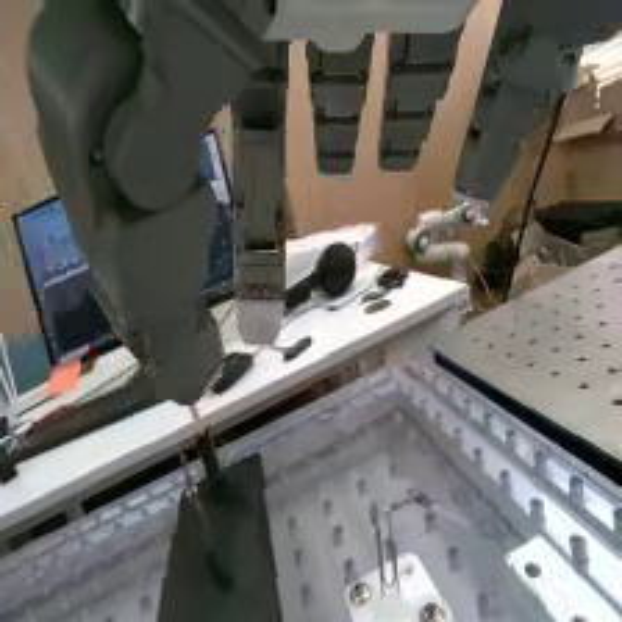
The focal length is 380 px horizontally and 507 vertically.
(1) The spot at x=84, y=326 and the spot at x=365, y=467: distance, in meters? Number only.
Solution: 0.929
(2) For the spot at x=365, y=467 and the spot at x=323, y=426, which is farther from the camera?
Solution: spot at x=323, y=426
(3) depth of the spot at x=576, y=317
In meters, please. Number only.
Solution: 0.352
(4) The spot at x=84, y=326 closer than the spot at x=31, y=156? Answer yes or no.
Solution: Yes
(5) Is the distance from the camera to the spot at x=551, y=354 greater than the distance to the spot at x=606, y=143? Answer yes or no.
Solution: No
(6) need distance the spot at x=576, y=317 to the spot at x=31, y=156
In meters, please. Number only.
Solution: 2.870
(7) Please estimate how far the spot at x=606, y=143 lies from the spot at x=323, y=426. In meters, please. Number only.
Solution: 2.996
